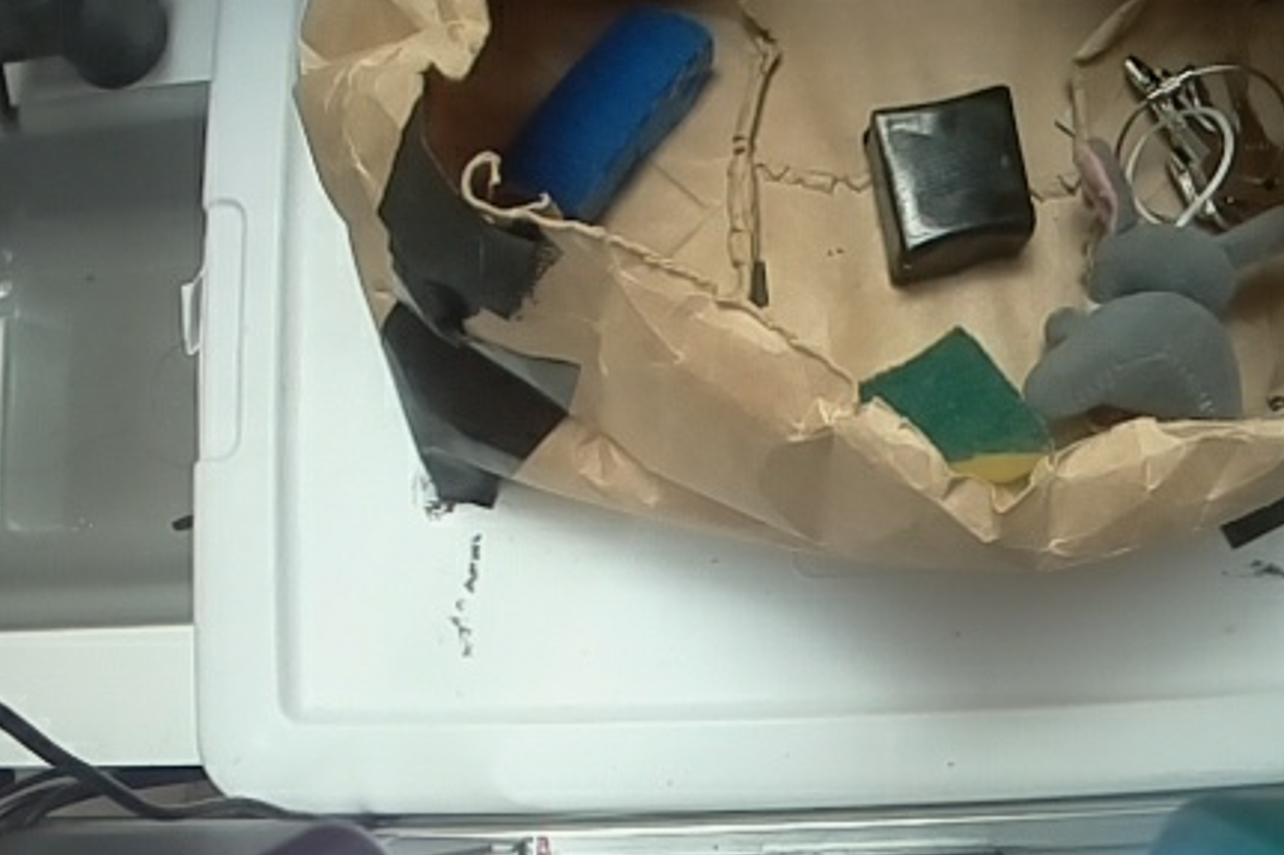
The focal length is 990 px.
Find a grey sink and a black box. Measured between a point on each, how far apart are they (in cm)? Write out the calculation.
Grey sink: at (4, 382), depth ≈ 31.6 cm
Black box: at (951, 180), depth ≈ 28.3 cm
Gap in the image plane ≈ 31.3 cm
Depth gap = 31.6 - 28.3 = 3.3 cm
Total distance = sqrt(gap in the image plane^2 + depth gap^2) = sqrt(31.3^2 + 3.3^2) = 31.5 cm
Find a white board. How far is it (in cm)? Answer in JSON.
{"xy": [880, 633], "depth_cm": 29.0}
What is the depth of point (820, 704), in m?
0.29
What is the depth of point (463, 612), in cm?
29.5
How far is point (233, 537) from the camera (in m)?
0.29
